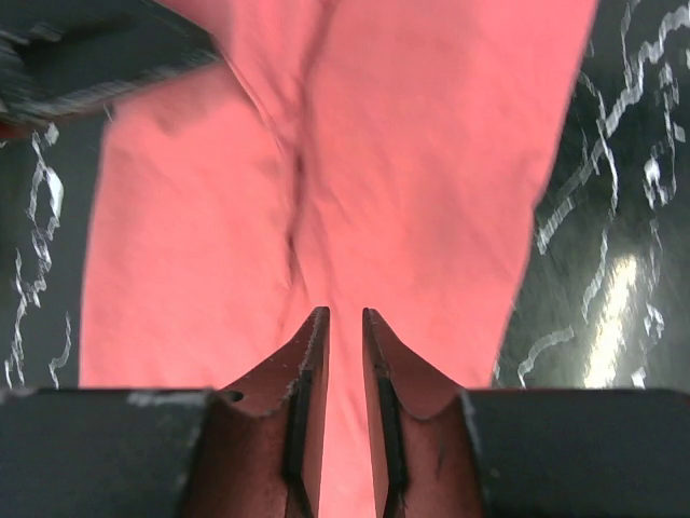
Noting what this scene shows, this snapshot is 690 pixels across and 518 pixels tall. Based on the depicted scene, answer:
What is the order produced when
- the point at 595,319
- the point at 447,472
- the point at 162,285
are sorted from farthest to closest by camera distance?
the point at 162,285 > the point at 595,319 > the point at 447,472

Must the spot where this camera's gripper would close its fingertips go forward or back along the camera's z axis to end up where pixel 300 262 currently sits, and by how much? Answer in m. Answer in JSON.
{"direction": "forward", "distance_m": 0.072}

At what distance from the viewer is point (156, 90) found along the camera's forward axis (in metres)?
0.21

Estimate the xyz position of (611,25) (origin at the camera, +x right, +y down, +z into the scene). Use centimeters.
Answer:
(11.7, -10.6, 18.6)

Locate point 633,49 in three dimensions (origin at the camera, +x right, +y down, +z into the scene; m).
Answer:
(0.127, -0.096, 0.186)

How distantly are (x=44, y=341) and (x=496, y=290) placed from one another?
27.5cm

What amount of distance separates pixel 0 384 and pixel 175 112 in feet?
0.72

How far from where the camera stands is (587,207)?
20.2 cm

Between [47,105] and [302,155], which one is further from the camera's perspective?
[302,155]

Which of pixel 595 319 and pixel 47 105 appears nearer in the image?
pixel 47 105

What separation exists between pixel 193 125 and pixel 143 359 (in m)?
0.14

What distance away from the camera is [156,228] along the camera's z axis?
23.2 cm

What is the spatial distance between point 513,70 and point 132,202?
0.675ft

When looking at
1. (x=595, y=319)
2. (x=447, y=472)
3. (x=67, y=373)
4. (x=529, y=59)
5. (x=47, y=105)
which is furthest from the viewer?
(x=67, y=373)

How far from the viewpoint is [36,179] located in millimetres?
244

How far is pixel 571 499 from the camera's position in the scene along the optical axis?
2.9cm

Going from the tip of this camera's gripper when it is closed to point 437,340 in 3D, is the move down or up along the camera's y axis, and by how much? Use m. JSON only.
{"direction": "down", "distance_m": 0.021}

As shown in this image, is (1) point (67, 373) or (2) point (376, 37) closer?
(2) point (376, 37)

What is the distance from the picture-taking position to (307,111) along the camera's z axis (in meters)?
0.20

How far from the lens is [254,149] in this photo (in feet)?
0.69

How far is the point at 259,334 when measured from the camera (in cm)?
23.5

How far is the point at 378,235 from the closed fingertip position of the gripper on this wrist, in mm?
73

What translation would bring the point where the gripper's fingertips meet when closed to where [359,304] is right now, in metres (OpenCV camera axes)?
(0.007, 0.002, 0.072)

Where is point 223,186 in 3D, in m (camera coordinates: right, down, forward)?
(-0.065, -0.040, 0.219)

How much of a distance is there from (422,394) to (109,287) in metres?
0.23

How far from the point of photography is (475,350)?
0.22m

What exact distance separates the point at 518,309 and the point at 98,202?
237mm
